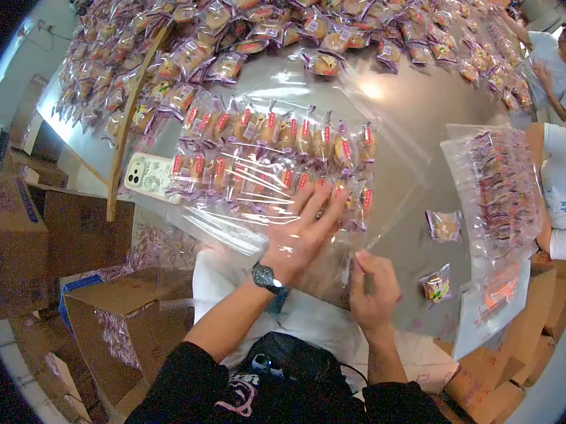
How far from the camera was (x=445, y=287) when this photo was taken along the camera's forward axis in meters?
0.325

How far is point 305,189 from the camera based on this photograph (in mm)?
328

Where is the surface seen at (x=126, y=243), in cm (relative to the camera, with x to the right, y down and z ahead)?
(-88.9, 17.8, 99.1)

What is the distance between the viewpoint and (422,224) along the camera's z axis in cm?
38.8

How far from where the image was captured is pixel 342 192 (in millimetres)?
317

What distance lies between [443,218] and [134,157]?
0.654 metres

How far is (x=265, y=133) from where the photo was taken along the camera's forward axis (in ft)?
1.089

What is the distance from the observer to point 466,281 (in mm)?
362

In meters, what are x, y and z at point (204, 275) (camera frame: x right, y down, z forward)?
(-0.194, 0.154, 0.492)

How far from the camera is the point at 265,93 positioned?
0.373 m

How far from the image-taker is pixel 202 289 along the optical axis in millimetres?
479

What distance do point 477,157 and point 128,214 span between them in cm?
151.4

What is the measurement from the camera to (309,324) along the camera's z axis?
452 mm

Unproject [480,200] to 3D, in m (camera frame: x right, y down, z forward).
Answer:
(0.484, -0.029, 0.371)

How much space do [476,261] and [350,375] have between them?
41.1cm
